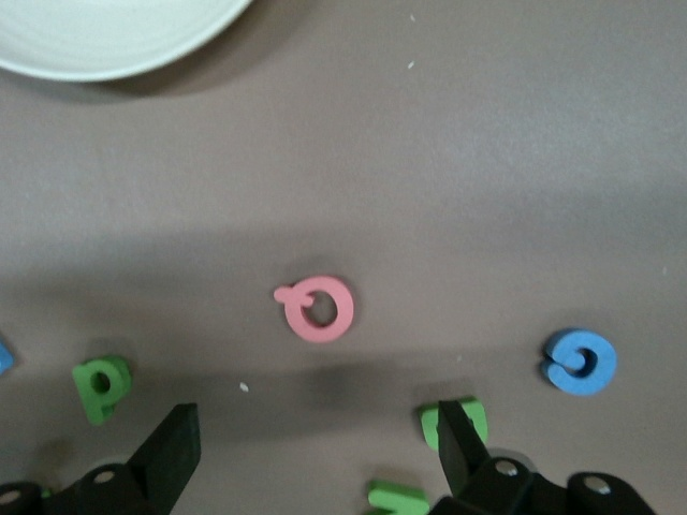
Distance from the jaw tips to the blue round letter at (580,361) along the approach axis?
Approximately 3.5 cm.

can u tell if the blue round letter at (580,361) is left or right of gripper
Going by the photo, right.

